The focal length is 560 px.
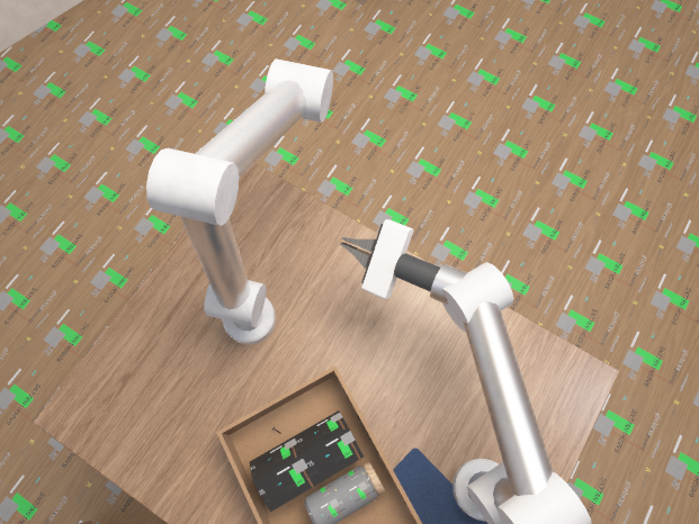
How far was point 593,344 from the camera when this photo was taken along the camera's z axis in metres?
1.95

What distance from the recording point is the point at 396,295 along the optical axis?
4.062 ft

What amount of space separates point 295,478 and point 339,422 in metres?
0.13

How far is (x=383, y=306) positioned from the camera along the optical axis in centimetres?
123.0

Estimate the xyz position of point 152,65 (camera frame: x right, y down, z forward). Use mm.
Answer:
(-834, -832, 2358)

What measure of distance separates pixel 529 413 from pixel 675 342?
4.662 ft

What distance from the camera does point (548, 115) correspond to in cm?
226.2

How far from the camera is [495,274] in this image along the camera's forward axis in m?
0.93

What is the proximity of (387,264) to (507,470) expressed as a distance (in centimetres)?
38.9

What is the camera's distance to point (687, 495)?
5.870ft

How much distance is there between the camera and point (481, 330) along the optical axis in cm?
89.5

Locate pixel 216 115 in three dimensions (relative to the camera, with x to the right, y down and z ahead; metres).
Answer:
(-0.542, -0.599, 2.274)

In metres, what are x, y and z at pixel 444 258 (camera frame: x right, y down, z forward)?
(0.348, -0.014, 2.061)

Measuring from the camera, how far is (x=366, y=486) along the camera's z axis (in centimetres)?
104.1

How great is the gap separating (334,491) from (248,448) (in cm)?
20.4

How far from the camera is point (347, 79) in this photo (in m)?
2.33

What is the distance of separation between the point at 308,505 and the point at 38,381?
1.33 metres
